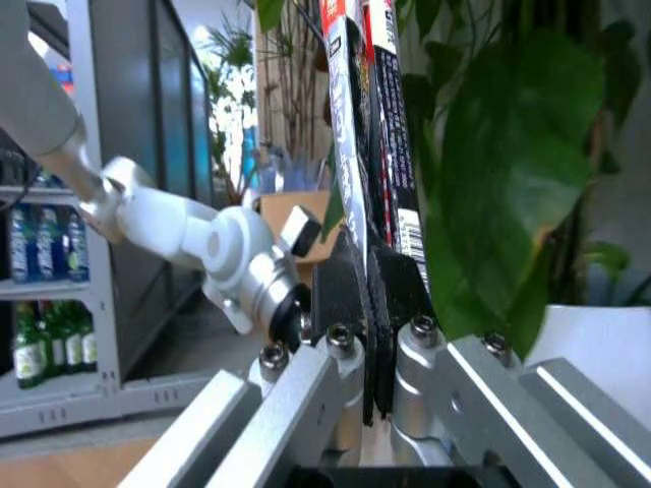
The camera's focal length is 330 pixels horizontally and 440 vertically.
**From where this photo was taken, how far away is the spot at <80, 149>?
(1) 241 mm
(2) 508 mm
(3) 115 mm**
2

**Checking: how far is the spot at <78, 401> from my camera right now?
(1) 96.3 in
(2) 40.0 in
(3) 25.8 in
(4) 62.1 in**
2

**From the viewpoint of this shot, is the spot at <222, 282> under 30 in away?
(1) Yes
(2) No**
1

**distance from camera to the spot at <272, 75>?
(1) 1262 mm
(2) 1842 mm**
2

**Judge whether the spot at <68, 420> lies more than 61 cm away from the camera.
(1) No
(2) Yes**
2

